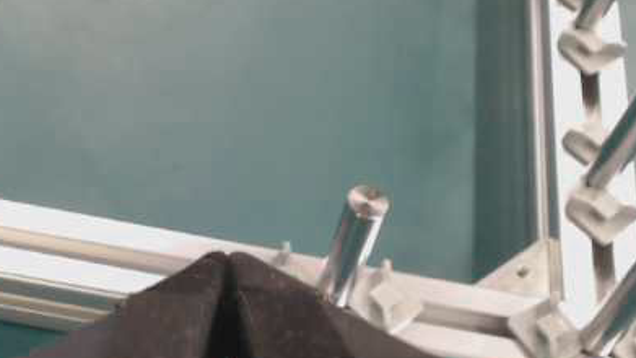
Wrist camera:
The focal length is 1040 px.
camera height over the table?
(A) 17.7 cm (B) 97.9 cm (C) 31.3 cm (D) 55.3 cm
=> C
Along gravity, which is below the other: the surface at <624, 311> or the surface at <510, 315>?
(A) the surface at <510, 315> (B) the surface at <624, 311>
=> A
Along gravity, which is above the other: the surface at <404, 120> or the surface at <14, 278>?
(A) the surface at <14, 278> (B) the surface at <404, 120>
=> A
